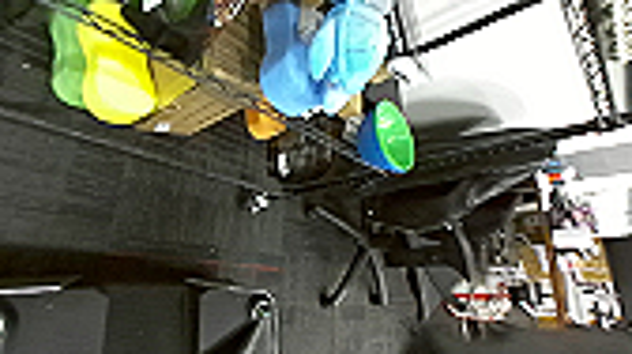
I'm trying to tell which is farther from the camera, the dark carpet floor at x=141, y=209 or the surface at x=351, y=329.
the surface at x=351, y=329
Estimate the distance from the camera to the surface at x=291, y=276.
50.7 in
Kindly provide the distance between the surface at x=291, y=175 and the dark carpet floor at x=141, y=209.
16.8 in
